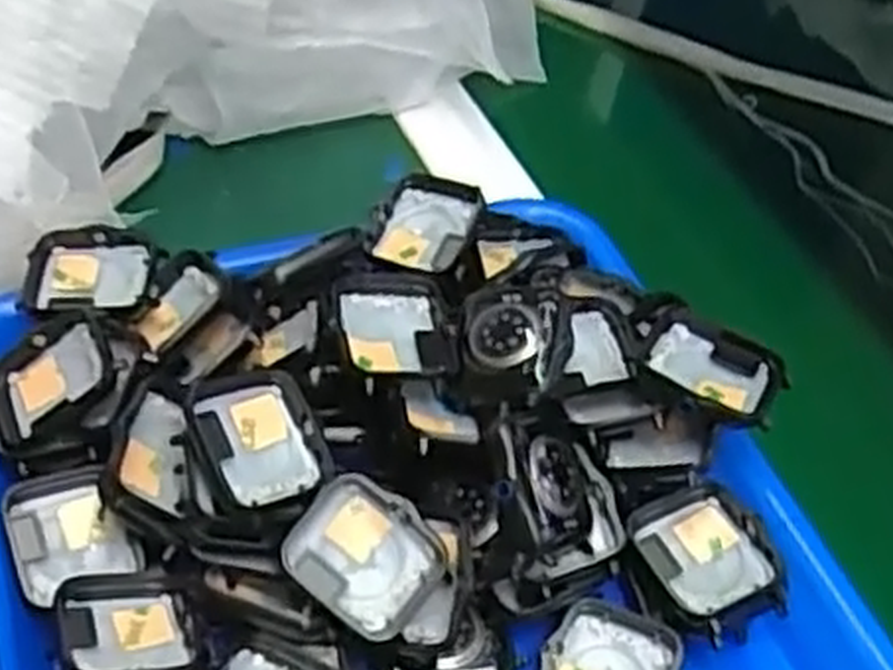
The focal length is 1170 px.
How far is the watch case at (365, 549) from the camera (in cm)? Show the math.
Edge pixels: (317, 493), (437, 594)
Real span ≈ 4.6 cm
Span in the image = √((437 - 317)² + (594 - 493)²) = 157 px
Depth = focal length × real span / span in the image = 1170 × 4.6 / 157 = 34.3 cm
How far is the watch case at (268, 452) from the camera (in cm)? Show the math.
Edge pixels: (191, 443), (324, 443)
Real span ≈ 4.0 cm
Span in the image = 324 - 191 = 133 px
Depth = focal length × real span / span in the image = 1170 × 4.0 / 133 = 35.2 cm
